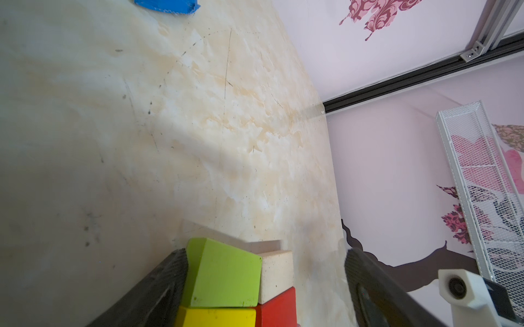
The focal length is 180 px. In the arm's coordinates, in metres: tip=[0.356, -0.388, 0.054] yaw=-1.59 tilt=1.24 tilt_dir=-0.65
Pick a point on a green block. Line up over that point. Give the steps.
Green block: at (222, 281)
Where the gripper would land: (227, 258)
Error right in the image ≈ -0.002 m
Error up in the image ≈ -0.010 m
Image right, in the arm's axes = (cos(yaw), sin(yaw)) = (cos(-1.59), sin(-1.59)) = (-0.019, -1.000)
Image up, in the arm's axes = (-sin(yaw), cos(yaw)) = (1.000, -0.019)
Move = error right * image right + error up * image up = -0.002 * (-0.019, -1.000) + (-0.010) * (1.000, -0.019) = (-0.010, 0.002) m
Goal = tip + move = (0.356, -0.388) + (-0.010, 0.002) = (0.346, -0.386) m
Distance to move = sqrt((-0.010)^2 + 0.002^2) = 0.010 m
Lined up before the move (within 0.02 m)? 0.010 < 0.02, so yes
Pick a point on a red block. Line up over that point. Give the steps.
Red block: at (277, 311)
Where the gripper would land: (227, 258)
Error right in the image ≈ 0.065 m
Error up in the image ≈ -0.040 m
Image right, in the arm's axes = (cos(yaw), sin(yaw)) = (cos(-1.59), sin(-1.59)) = (-0.019, -1.000)
Image up, in the arm's axes = (-sin(yaw), cos(yaw)) = (1.000, -0.019)
Move = error right * image right + error up * image up = 0.065 * (-0.019, -1.000) + (-0.040) * (1.000, -0.019) = (-0.041, -0.064) m
Goal = tip + move = (0.356, -0.388) + (-0.041, -0.064) = (0.315, -0.452) m
Distance to move = sqrt((-0.041)^2 + (-0.064)^2) = 0.076 m
Lined up before the move (within 0.02 m)? 0.076 >= 0.02, so no
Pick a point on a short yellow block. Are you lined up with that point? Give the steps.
Short yellow block: at (237, 315)
Where the gripper would land: (227, 258)
Error right in the image ≈ 0.013 m
Error up in the image ≈ -0.029 m
Image right, in the arm's axes = (cos(yaw), sin(yaw)) = (cos(-1.59), sin(-1.59)) = (-0.019, -1.000)
Image up, in the arm's axes = (-sin(yaw), cos(yaw)) = (1.000, -0.019)
Move = error right * image right + error up * image up = 0.013 * (-0.019, -1.000) + (-0.029) * (1.000, -0.019) = (-0.029, -0.012) m
Goal = tip + move = (0.356, -0.388) + (-0.029, -0.012) = (0.327, -0.400) m
Distance to move = sqrt((-0.029)^2 + (-0.012)^2) = 0.031 m
Lined up (within 0.02 m)? 0.031 >= 0.02, so no
